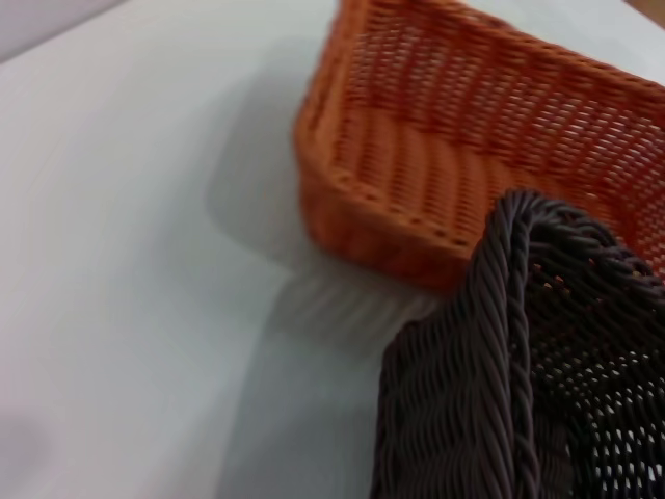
how far away is the orange basket at [468, 136] from the camera in this shot Answer: About 52.6 centimeters
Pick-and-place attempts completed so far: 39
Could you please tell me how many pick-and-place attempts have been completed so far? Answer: 39 attempts
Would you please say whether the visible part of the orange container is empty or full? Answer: It looks empty.
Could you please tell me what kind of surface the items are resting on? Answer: They are on a smooth white surface that looks like a tabletop.
The spot at [408, 34] vs the spot at [109, 203]: is the first one nearer the camera? (yes/no) Answer: No
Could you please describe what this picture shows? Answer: The picture shows an orange woven basket and a dark woven basket close to the camera, both partly out of frame, with a pale surface beneath them.
